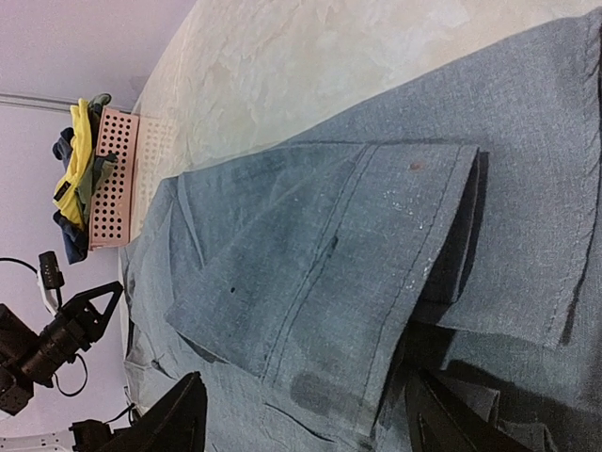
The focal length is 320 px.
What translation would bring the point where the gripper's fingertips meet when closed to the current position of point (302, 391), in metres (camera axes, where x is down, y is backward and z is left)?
(0.012, -0.020, 0.001)

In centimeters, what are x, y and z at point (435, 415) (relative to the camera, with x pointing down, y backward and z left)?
(5.0, -6.9, -3.5)

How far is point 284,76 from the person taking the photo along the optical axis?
0.204 m

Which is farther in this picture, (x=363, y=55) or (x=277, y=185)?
(x=277, y=185)

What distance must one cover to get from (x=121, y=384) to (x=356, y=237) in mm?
853

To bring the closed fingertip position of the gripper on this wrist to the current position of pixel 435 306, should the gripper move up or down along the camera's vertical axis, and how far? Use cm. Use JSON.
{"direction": "up", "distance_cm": 2.5}

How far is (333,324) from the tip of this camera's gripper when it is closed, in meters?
0.025

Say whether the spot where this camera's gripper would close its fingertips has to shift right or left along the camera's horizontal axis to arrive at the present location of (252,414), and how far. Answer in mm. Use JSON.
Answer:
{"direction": "left", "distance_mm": 36}

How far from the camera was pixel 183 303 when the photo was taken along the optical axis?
157 millimetres

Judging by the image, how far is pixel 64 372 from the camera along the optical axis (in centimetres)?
57.8

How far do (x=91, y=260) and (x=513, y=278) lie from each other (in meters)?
0.825

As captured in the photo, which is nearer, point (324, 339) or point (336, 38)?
point (324, 339)

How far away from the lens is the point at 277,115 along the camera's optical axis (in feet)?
0.673

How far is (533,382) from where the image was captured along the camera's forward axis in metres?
0.075

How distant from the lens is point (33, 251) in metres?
0.574

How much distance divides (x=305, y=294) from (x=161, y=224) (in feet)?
0.735

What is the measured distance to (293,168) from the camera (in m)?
0.173

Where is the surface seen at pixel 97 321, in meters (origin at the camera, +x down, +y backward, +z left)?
(0.134, -0.370, 0.286)

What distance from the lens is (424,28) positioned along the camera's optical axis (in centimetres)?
12.3

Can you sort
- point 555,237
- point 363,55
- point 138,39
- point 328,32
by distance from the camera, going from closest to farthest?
point 555,237 → point 363,55 → point 328,32 → point 138,39

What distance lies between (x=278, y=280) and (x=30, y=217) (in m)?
0.786

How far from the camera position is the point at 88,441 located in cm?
40.4

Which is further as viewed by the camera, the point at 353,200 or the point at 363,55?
the point at 363,55

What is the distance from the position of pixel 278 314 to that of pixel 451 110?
0.106 meters

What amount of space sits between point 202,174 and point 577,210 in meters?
0.236

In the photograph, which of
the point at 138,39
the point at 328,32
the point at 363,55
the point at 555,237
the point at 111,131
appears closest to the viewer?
the point at 555,237

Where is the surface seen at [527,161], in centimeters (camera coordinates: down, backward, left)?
(-2.1, -8.7, -7.4)
